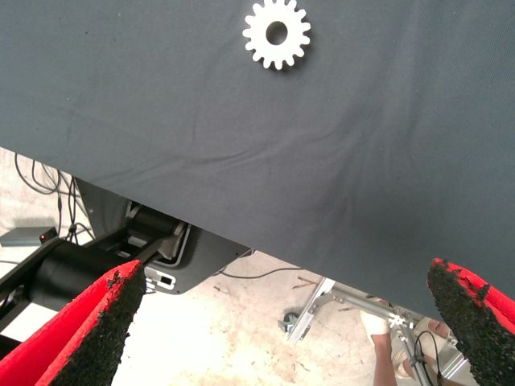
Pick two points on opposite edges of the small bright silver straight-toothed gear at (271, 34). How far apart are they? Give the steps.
Real size ≈ 4.5 cm
Edge pixels: (243, 34), (303, 34)
Size in pixels = 303 - 243 = 60 px
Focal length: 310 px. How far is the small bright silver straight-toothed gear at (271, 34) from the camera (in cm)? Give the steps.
Distance = focal length × real size / size in pixels = 310 × 4.5 / 60 = 23.2 cm
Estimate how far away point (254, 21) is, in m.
0.226
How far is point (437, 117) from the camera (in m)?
0.265
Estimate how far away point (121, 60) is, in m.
0.267
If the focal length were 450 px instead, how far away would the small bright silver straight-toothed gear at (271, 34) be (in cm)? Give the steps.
Distance = focal length × real size / size in pixels = 450 × 4.5 / 60 = 33.8 cm
